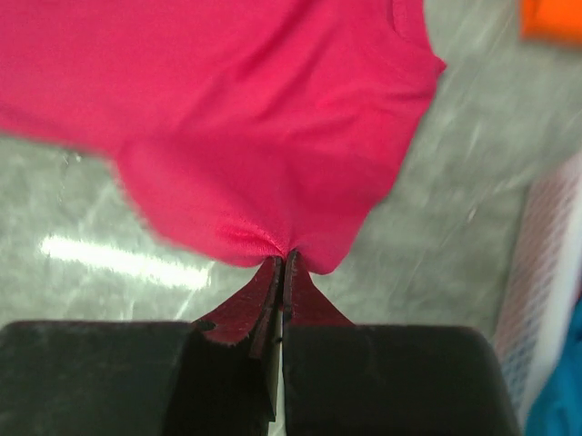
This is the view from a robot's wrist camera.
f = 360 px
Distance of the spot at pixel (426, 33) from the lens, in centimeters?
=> 28.4
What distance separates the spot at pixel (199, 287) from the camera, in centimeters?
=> 29.8
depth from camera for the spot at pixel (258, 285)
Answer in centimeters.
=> 10.4
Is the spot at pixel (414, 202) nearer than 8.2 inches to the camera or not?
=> No
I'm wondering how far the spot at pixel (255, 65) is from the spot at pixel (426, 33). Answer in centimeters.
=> 13.9
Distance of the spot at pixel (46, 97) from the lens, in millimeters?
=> 269
